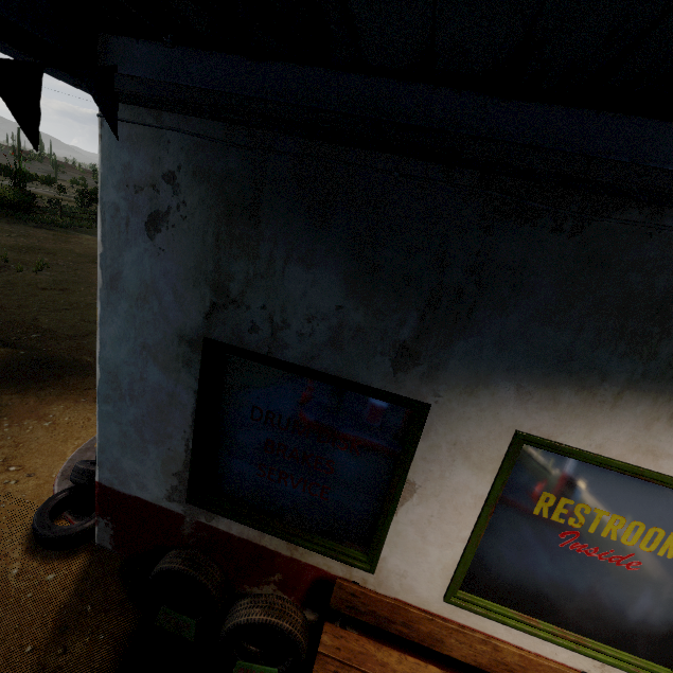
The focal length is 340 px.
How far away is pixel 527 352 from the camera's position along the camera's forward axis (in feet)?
6.92

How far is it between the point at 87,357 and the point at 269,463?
620cm

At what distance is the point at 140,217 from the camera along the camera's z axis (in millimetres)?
2469

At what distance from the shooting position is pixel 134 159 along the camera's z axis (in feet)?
7.77

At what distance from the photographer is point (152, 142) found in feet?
7.58

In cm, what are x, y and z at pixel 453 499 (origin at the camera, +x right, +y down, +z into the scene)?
(85, 119, 247)

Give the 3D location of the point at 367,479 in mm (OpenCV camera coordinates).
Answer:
(241, 1120, 2652)

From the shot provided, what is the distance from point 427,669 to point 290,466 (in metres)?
1.88

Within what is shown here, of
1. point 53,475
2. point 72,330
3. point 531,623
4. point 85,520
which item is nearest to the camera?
point 531,623

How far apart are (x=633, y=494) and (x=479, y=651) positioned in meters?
1.62

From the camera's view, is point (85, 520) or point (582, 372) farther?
point (85, 520)

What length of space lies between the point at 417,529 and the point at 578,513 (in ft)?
3.66

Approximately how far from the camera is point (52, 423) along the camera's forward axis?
4.93 meters

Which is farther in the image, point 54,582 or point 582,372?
point 54,582

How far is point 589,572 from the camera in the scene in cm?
243

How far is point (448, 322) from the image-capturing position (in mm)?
2171

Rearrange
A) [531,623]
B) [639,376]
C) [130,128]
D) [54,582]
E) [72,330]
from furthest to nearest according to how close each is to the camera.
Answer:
[72,330] → [54,582] → [531,623] → [130,128] → [639,376]

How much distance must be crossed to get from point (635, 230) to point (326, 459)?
8.03 feet

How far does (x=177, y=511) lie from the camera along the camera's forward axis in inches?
123

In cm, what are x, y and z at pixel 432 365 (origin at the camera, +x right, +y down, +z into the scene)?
(64, 19, 226)

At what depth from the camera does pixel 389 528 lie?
262 centimetres

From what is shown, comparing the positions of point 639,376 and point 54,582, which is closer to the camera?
point 639,376

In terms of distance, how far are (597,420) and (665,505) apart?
774mm
